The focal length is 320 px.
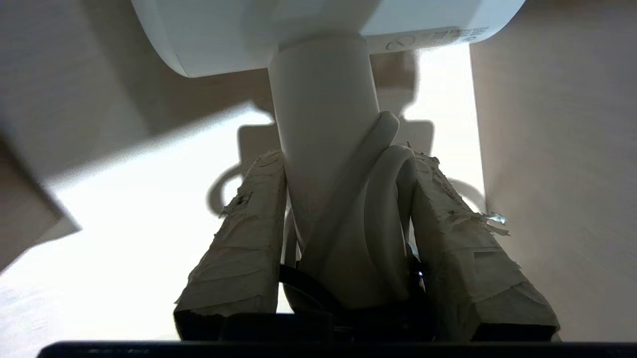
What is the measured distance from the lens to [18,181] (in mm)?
173

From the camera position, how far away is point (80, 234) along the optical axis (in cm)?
19.1

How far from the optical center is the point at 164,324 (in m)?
0.22

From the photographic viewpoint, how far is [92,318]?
0.21m

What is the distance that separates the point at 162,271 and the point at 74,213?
0.06 m

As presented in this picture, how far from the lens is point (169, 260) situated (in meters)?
0.20

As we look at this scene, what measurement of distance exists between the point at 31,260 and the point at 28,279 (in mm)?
14

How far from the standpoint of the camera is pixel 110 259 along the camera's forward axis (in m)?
0.20

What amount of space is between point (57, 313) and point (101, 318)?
0.089ft

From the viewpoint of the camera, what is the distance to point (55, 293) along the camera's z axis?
20.2 cm

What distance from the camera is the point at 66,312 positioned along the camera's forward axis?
208mm

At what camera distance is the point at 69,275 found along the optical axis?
0.20 m

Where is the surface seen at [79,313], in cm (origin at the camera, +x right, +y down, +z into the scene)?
(-16.2, 9.0, 20.9)

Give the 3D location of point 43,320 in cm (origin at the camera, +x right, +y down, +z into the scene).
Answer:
(-18.5, 9.4, 20.7)

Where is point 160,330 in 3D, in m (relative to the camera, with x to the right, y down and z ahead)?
(-0.113, 0.106, 0.220)
